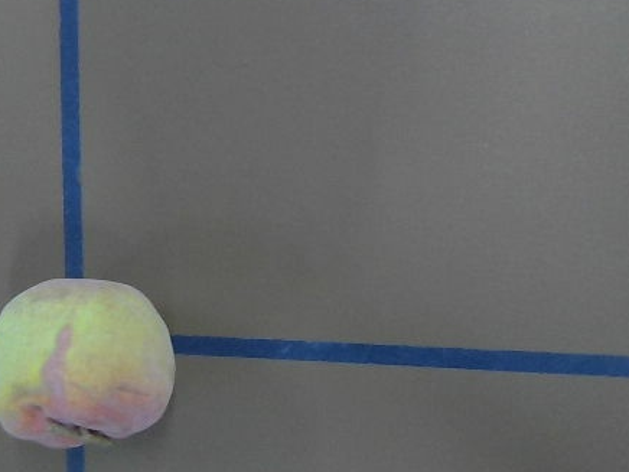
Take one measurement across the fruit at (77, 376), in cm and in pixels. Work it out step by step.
Actual span ≈ 7.6 cm
Edge pixels: (77, 279), (77, 445)
Span in pixels = 445 − 279 = 166 px
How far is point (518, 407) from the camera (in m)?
0.31
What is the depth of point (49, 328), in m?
0.27
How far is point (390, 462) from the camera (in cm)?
31.9
